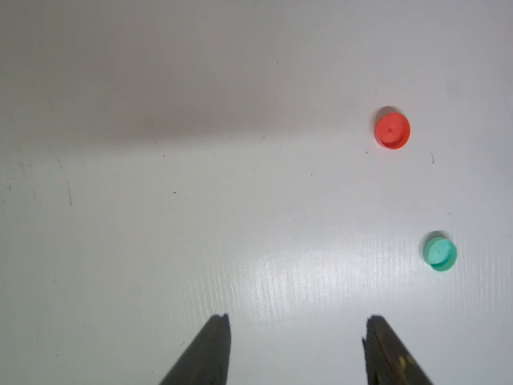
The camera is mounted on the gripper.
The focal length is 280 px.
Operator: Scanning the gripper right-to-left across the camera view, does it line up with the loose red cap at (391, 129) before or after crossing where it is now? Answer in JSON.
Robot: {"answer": "before"}
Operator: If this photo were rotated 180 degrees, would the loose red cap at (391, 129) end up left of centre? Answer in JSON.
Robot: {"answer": "yes"}
